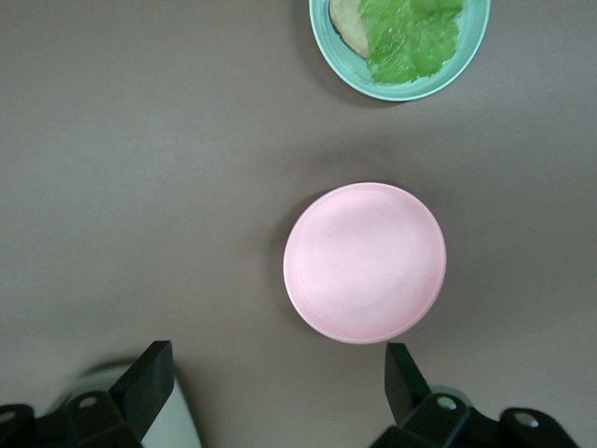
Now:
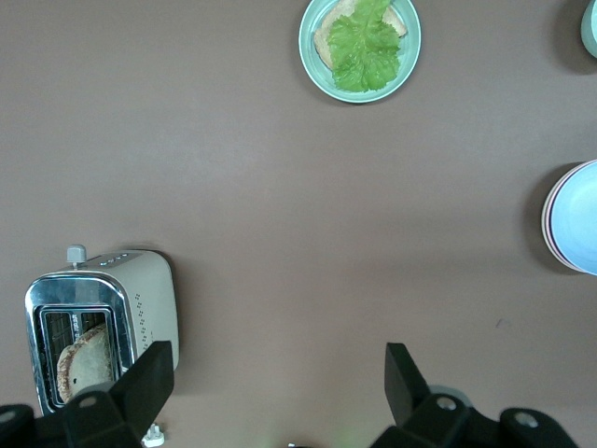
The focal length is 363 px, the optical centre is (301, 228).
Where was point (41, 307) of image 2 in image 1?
out of view
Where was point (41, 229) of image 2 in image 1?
out of view
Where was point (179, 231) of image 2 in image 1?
[177, 326]
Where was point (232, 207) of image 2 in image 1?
[248, 278]
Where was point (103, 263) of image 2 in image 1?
hidden
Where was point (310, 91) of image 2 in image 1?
[333, 91]
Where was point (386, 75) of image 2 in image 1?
[443, 51]
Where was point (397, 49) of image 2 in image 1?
[459, 10]
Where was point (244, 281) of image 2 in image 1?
[283, 372]
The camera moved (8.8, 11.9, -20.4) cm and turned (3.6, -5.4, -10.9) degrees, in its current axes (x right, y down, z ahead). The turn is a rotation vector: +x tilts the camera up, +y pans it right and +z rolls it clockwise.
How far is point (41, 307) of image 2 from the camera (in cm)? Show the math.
Match in image 1: out of view, so can't triangulate
Depth by eye ≈ 50.2 cm
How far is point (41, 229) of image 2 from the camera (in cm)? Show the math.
Match in image 1: out of view, so can't triangulate
Depth by eye ≈ 67.5 cm
